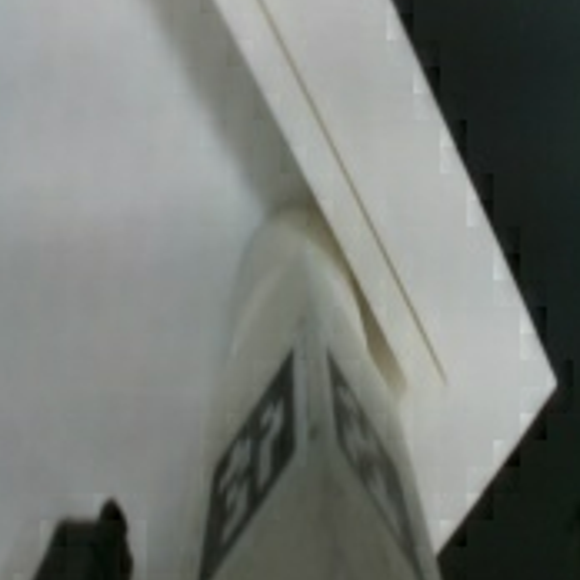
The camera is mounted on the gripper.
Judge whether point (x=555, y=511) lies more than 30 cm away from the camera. Nope
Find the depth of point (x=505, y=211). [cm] 14.9 cm, roughly.
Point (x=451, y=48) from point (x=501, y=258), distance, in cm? Around 3.8 cm.
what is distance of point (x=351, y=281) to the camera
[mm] 128 mm or so.
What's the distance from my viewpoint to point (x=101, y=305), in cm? It's roughly 14.7 cm from the lens.
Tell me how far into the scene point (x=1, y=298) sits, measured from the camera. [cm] Approximately 14.6 cm.
